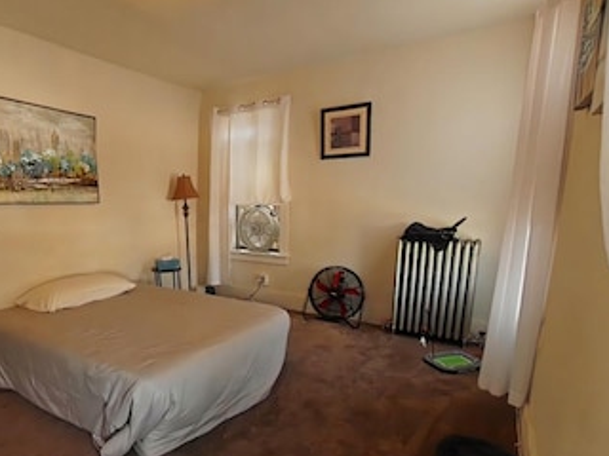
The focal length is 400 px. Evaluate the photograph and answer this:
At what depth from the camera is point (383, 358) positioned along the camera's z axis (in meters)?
3.10

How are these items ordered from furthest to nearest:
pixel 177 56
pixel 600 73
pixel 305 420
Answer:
pixel 177 56 > pixel 305 420 > pixel 600 73

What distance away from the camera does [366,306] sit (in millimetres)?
3916

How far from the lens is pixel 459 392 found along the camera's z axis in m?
2.64

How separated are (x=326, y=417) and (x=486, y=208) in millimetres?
2156

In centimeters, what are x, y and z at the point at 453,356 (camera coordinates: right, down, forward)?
(105, 99, 317)

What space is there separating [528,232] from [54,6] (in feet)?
10.3

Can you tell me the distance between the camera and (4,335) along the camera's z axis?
211cm

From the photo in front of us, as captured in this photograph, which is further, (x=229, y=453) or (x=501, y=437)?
(x=501, y=437)

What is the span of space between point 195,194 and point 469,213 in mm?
2498

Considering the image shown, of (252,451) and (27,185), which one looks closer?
(252,451)

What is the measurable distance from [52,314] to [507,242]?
2.87m

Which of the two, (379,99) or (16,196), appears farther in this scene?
(379,99)

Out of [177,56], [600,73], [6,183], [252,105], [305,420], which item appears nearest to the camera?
[600,73]

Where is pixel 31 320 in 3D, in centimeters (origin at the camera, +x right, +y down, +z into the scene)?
(-177, 59, 225)

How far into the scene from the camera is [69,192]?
303cm

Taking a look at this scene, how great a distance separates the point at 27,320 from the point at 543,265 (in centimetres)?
300

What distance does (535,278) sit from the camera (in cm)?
237

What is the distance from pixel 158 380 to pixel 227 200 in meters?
2.86

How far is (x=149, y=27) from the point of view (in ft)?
9.39

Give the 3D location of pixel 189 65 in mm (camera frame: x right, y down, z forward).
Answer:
(-1111, -1452, 3710)

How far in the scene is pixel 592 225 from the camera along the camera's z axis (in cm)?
156

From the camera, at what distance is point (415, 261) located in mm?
3517
